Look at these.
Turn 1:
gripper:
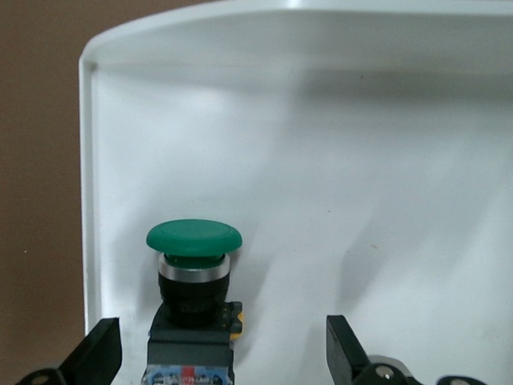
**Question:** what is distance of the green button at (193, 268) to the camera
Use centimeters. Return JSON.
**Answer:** {"answer_cm": 13.6}

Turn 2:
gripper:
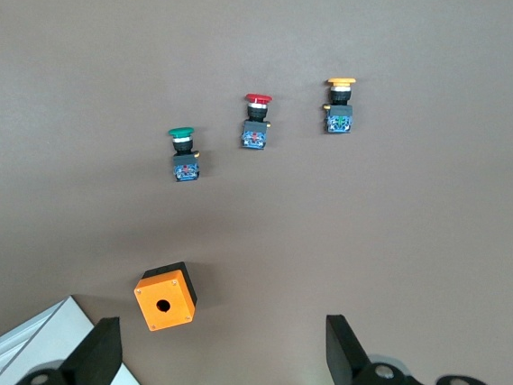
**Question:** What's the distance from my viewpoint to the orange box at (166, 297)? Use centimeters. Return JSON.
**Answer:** {"answer_cm": 53.3}

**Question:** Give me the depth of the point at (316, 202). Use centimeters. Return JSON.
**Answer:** {"answer_cm": 56.7}

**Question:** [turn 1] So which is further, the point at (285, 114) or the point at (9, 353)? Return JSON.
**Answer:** {"answer": "point at (9, 353)"}

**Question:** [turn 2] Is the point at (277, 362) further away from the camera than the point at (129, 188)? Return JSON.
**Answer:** {"answer": true}

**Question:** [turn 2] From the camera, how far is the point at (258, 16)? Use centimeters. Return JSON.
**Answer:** {"answer_cm": 49.3}

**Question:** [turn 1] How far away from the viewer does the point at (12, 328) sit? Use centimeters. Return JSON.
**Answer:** {"answer_cm": 24.3}

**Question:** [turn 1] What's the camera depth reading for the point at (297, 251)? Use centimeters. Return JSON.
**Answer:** {"answer_cm": 17.4}

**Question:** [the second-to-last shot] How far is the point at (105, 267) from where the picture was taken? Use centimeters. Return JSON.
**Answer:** {"answer_cm": 16.9}

